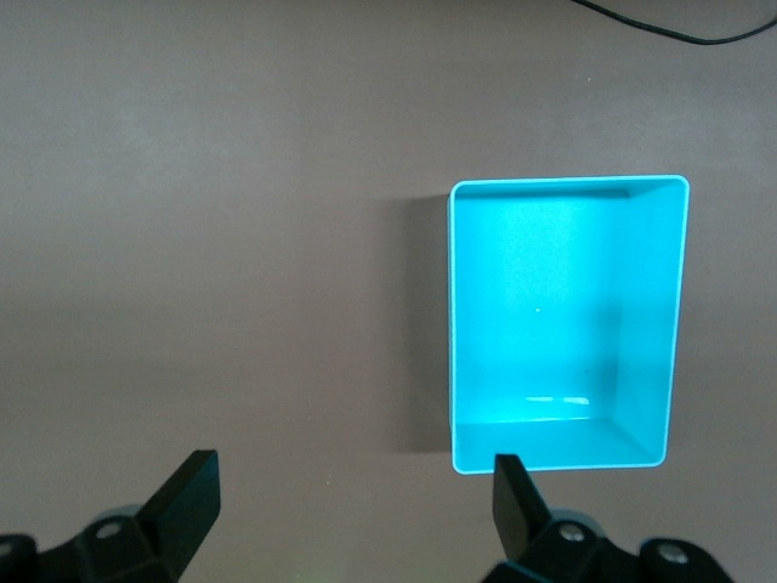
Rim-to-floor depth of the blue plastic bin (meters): 0.09
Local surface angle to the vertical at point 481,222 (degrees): 89
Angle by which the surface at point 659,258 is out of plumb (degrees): 4
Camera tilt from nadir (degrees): 11
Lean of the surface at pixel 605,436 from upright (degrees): 2
